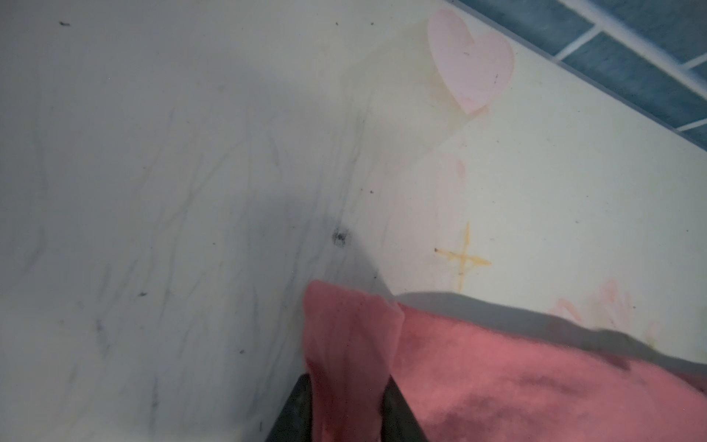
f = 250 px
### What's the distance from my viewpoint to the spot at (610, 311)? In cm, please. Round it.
Close to 14 centimetres.

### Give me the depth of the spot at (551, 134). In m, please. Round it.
About 0.14 metres.

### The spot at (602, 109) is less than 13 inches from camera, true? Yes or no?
Yes

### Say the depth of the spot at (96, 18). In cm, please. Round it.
9 centimetres.

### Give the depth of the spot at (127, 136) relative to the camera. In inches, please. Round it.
About 4 inches from the camera.

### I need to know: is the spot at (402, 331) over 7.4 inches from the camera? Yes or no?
No

